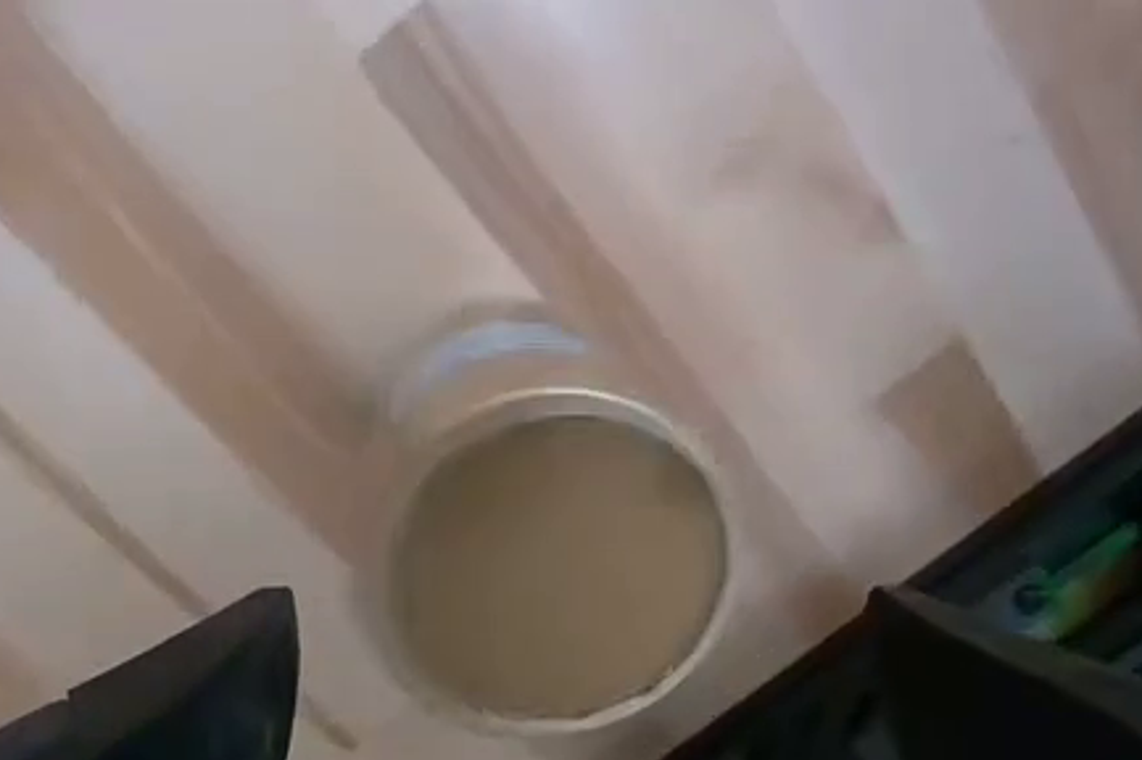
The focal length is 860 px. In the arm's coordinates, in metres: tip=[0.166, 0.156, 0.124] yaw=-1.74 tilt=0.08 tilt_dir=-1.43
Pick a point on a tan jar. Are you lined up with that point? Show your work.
Tan jar: at (557, 558)
Spot straight below the gripper: (574, 557)
Error right in the picture ≈ -0.002 m
Error up in the picture ≈ 0.000 m
Picture right, in the arm's axes = (cos(yaw), sin(yaw)) = (cos(-1.74), sin(-1.74)) = (-0.168, -0.986)
Picture up, in the arm's axes = (-sin(yaw), cos(yaw)) = (0.986, -0.168)
Move = error right · picture right + error up · picture up = -0.002 · (-0.168, -0.986) + 0.000 · (0.986, -0.168) = (0.000, 0.002) m
Target = tip + move = (0.166, 0.156) + (0.000, 0.002) = (0.166, 0.158) m
Length of the move = √(0.000² + 0.002²) = 0.002 m
Lined up (within 0.02 m)? 0.002 < 0.02, so yes
